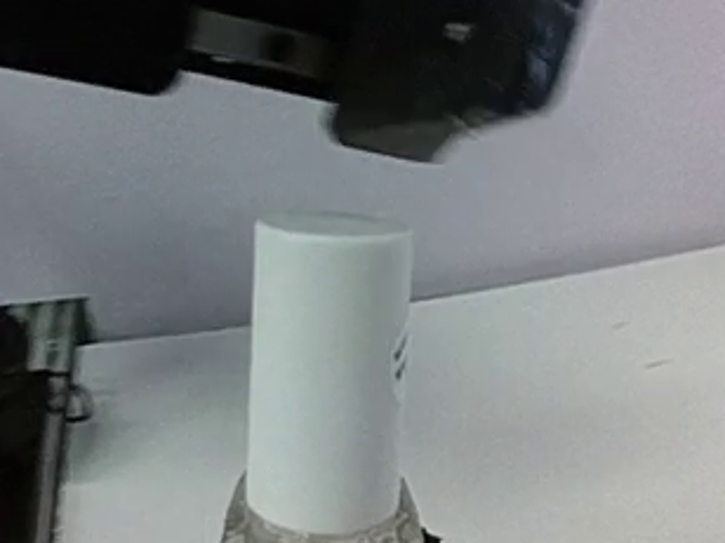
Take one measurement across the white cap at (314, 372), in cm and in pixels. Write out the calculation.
True span ≈ 1.4 cm
Edge pixels: (252, 370), (400, 377)
Span in pixels = sqrt((400 - 252)^2 + (377 - 370)^2) = 148 px
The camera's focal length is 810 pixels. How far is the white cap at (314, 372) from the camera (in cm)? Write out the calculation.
Depth = focal length * true span / span in pixels = 810 * 1.4 / 148 = 7.7 cm
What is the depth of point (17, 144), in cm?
70.0
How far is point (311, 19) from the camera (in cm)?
15.5
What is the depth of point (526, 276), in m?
0.848
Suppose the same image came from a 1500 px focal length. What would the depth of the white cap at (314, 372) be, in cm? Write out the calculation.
Depth = focal length * true span / span in pixels = 1500 * 1.4 / 148 = 14.2 cm
